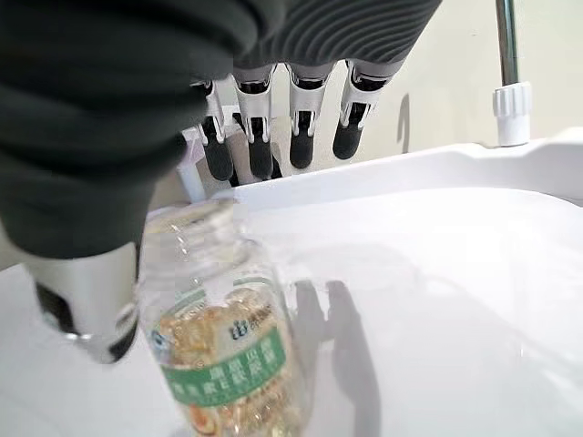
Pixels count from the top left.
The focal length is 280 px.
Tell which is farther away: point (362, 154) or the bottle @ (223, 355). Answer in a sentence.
Point (362, 154) sits farther back.
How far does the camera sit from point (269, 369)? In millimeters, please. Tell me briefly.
85 mm or so.
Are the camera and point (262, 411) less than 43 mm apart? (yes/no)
no
